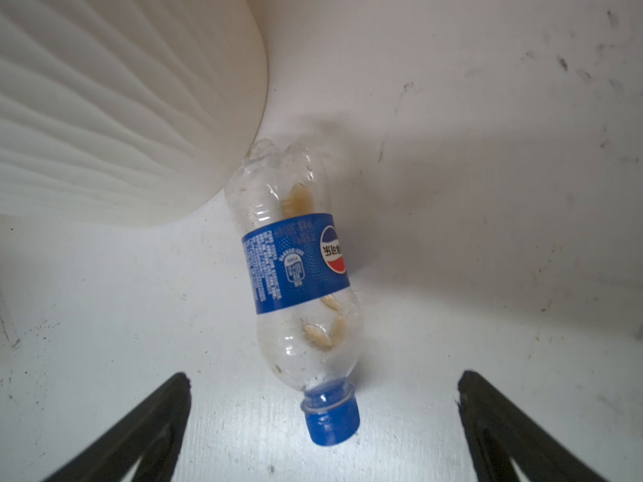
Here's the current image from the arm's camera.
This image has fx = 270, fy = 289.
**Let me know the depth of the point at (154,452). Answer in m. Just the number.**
0.083

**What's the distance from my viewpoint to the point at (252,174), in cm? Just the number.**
15.5

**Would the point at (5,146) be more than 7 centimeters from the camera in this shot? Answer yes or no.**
Yes.

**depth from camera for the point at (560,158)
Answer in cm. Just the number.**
16.7

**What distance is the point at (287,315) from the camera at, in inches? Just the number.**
5.3

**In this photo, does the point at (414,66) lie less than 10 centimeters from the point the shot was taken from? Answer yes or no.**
No.

